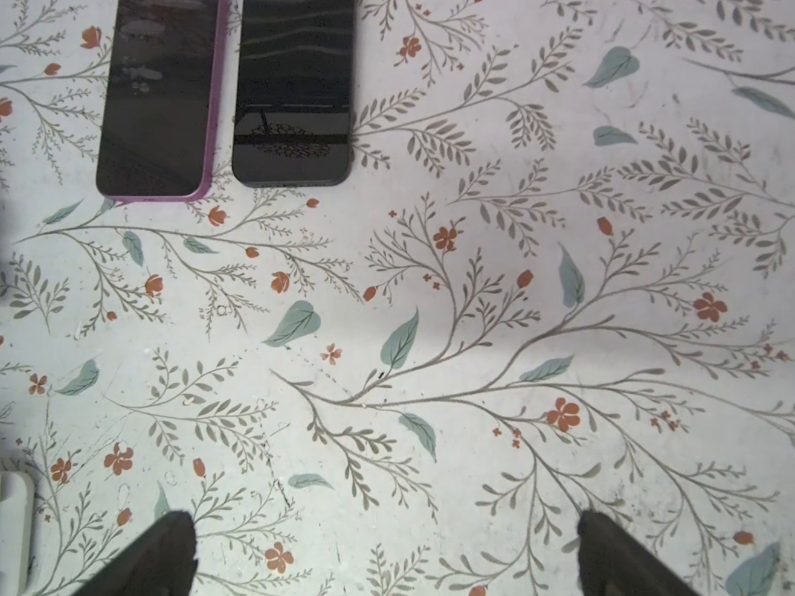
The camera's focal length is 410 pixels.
Query: Which way would a fan aimed from the pink-edged phone @ (159, 120) at the black phone @ (296, 52) push the air, right or left as seen by the camera?
Result: Right.
Query: Scanning the photo from left to right, which object comes up first: the pink-edged phone @ (159, 120) or the black phone @ (296, 52)?
Result: The pink-edged phone.
